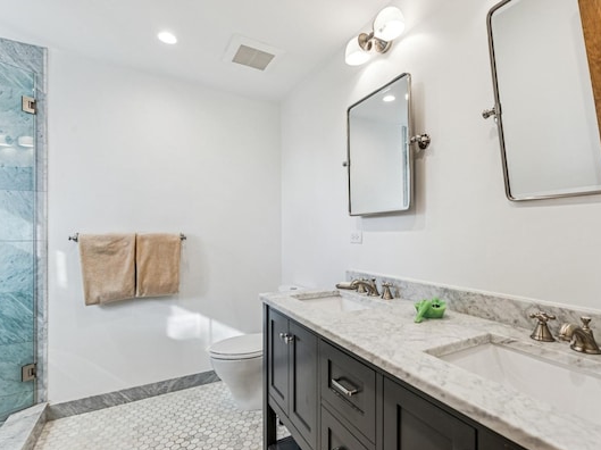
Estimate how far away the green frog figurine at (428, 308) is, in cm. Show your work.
Opposite edges: (415, 312), (446, 306)
True span ≈ 11.8 cm
Span in pixels = sqrt((446 - 415)^2 + (312 - 306)^2) = 32 px
Focal length ≈ 310 px
Depth = focal length * true span / span in pixels = 310 * 11.8 / 32 = 114.3 cm
